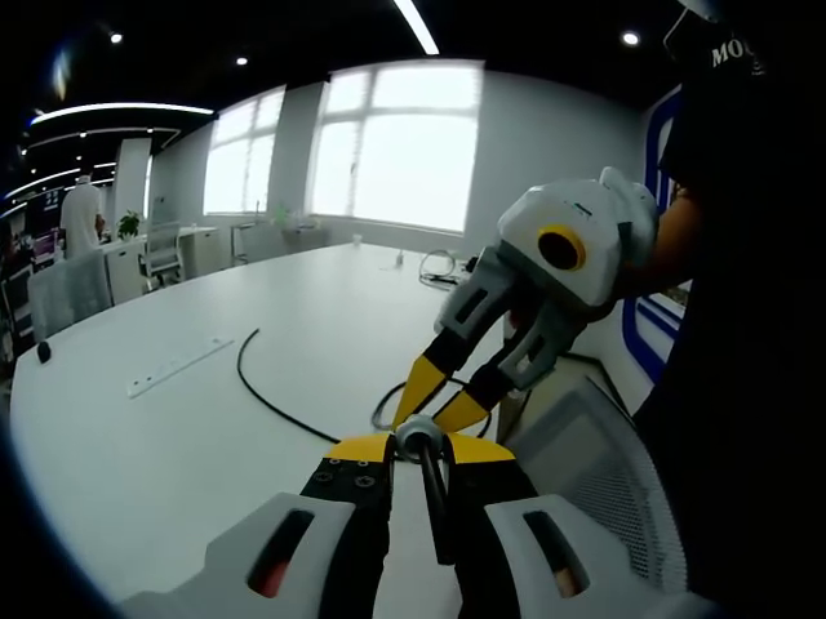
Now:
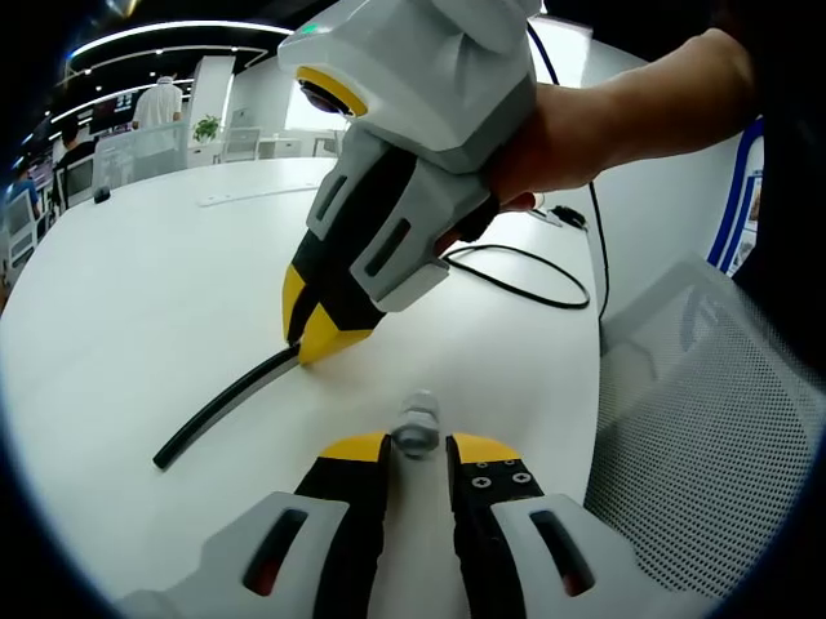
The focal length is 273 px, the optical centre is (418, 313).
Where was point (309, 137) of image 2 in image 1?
[226, 224]
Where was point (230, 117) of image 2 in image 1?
[151, 205]
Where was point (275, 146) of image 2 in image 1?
[195, 238]
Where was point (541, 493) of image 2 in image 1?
on the gripper
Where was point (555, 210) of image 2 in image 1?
[469, 266]
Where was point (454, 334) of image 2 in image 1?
hidden
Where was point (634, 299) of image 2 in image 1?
[528, 429]
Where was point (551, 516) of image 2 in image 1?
on the gripper
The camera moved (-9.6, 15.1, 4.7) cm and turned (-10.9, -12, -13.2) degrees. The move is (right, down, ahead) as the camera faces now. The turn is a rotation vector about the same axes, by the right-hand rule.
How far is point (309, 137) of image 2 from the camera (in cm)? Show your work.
Same point in image 1: (226, 224)
Lens distortion: too large to triangulate
Estimated depth: about 338.7 cm
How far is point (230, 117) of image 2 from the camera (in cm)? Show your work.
Same point in image 1: (151, 205)
Lens distortion: too large to triangulate
Estimated depth: about 389.0 cm
